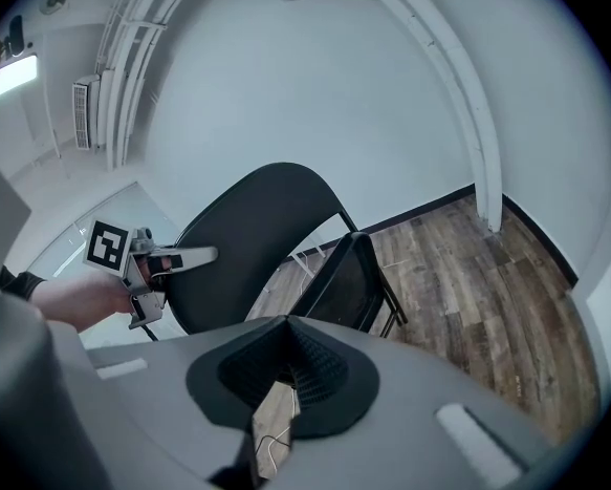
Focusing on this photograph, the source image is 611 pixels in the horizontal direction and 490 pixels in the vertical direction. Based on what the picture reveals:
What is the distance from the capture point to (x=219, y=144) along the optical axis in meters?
1.294

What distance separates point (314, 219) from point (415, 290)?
88.4 cm

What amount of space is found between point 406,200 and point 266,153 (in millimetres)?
1287

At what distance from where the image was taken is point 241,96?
0.965m

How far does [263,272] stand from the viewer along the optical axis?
0.309 m

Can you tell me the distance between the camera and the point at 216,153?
53.89 inches

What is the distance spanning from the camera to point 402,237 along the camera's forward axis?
1.219 m

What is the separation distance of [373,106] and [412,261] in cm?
111.7

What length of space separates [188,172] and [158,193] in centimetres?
79.1

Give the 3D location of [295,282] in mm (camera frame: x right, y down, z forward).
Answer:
(-112, 414, 1702)

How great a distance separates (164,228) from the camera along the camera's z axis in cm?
179.2

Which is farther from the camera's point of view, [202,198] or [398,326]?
[202,198]

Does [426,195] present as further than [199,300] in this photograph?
Yes

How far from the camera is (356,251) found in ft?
1.442

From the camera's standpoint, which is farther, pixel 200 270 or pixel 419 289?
pixel 419 289

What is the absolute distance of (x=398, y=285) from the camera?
958 mm

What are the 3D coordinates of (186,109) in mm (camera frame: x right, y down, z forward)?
(-1233, -1443, 1074)

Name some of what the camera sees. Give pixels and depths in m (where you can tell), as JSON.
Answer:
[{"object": "backrest", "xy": [257, 232], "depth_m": 0.287}, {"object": "raised seat", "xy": [353, 279]}]
